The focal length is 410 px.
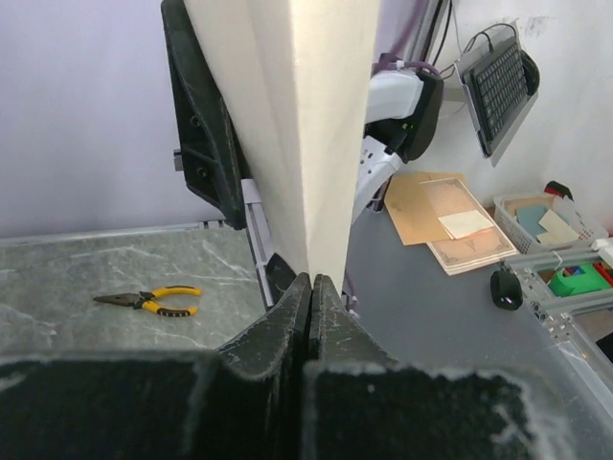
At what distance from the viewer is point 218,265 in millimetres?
773

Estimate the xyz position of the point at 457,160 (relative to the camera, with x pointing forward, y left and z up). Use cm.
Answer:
(123.5, -46.2, 21.2)

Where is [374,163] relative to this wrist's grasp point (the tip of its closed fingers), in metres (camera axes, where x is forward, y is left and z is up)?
(0.417, -0.092, 0.110)

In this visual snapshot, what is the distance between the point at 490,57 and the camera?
72.5 centimetres

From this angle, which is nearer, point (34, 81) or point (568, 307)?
point (34, 81)

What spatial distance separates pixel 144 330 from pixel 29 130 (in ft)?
1.20

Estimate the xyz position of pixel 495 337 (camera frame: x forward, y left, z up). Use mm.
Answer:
(727, -344, -196)

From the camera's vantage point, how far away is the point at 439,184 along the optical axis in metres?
1.02

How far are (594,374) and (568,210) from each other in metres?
0.98

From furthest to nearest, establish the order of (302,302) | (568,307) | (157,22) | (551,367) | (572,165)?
(572,165)
(568,307)
(551,367)
(157,22)
(302,302)

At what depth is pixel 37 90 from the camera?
0.64 meters

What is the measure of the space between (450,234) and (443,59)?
36.2cm

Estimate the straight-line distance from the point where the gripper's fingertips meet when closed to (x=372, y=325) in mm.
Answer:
592

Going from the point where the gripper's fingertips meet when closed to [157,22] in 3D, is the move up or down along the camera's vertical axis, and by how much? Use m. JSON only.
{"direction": "up", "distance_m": 0.323}

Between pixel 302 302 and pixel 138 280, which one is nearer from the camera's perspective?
pixel 302 302

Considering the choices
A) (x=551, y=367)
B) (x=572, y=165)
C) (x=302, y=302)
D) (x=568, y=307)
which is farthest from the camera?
(x=572, y=165)

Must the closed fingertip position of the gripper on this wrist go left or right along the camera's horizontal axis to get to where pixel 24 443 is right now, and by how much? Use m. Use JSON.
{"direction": "left", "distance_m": 0.024}

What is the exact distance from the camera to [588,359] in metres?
0.71

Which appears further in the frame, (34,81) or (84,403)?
(34,81)

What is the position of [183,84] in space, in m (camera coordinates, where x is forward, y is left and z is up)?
(0.215, 0.062, 0.074)

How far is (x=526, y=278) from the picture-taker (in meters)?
0.85

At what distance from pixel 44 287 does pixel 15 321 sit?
0.226ft

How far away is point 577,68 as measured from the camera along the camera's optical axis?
3.872 ft

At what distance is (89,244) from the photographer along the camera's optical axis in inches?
30.37

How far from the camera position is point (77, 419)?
32mm

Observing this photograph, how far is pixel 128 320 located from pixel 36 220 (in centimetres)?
29.7

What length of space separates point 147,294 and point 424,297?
0.49 metres
